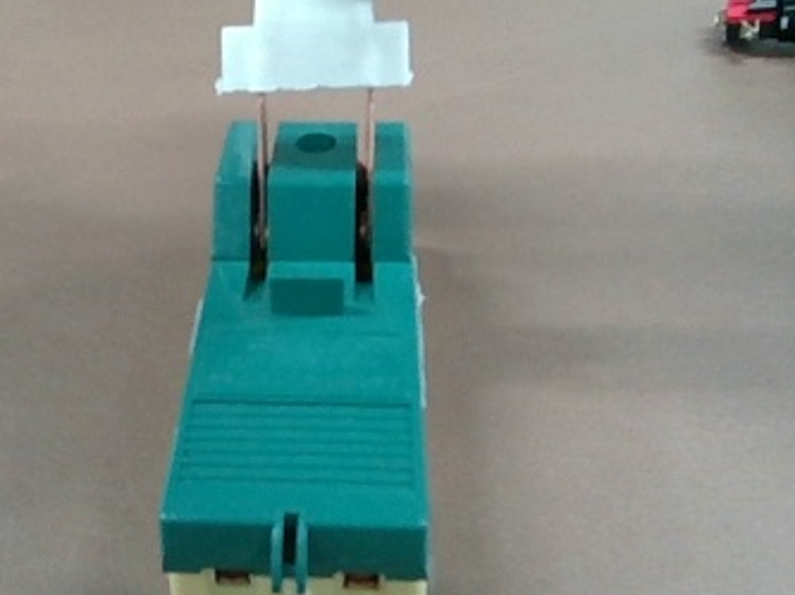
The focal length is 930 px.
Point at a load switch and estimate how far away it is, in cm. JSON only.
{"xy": [297, 400], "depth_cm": 16.7}
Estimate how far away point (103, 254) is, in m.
0.258
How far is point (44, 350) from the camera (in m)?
0.227
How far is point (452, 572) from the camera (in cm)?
17.3
